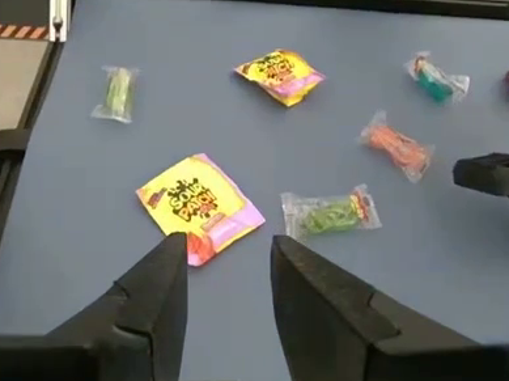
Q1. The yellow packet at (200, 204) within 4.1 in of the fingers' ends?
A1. No

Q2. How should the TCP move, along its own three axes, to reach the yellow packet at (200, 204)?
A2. Left by 0.2 in, down by 3.4 in, forward by 8.4 in

